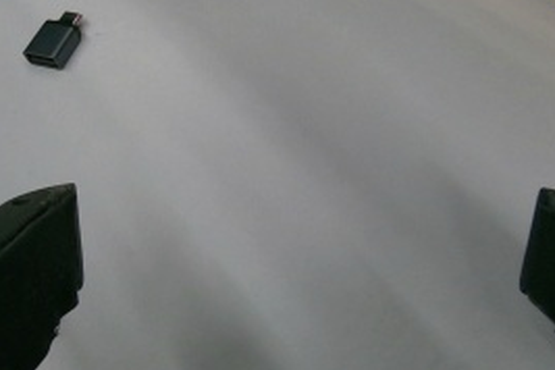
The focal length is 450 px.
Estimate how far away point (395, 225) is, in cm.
13.7
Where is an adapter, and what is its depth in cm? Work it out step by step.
Position in the image: (55, 44)
Edge pixels: (41, 28), (74, 50)
Span in pixels = √((74 − 41)² + (50 − 28)²) = 40 px
Actual span ≈ 1.5 cm
Distance from the camera = focal length × actual span ÷ span in pixels = 450 × 1.5 ÷ 40 = 16.9 cm
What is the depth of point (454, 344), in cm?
12.0
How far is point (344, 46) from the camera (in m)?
0.18
